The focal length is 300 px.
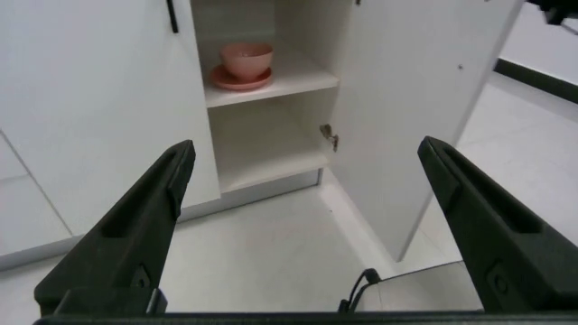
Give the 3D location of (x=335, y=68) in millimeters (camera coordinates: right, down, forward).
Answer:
(126, -277, 819)

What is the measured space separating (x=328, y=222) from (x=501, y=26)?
659 mm

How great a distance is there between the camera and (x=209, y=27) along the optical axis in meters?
1.05

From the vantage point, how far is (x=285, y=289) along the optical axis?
2.533 ft

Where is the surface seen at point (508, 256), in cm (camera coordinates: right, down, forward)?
(5.8, 2.4, 7.8)

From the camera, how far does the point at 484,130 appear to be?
55.09 inches

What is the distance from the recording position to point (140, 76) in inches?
23.30

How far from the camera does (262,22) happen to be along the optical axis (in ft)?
3.64

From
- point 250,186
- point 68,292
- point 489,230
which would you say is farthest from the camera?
point 250,186

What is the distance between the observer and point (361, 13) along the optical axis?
68.3cm

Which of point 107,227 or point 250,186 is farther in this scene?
point 250,186

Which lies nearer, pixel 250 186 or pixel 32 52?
pixel 32 52

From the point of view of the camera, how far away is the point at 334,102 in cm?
86.7

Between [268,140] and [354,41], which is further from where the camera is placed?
[268,140]

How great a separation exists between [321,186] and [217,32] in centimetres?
67.7

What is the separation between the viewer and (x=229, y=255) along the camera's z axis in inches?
33.00

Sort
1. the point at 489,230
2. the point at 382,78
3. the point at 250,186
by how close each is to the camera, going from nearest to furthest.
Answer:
the point at 489,230 → the point at 382,78 → the point at 250,186

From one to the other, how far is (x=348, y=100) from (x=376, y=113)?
0.343 feet

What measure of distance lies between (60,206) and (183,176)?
0.76 m

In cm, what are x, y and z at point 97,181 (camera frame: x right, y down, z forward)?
(-45.0, 3.3, 67.9)

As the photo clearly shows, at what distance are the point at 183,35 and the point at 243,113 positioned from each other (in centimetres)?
56.1

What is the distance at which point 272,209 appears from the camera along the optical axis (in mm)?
966

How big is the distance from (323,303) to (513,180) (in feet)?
3.03
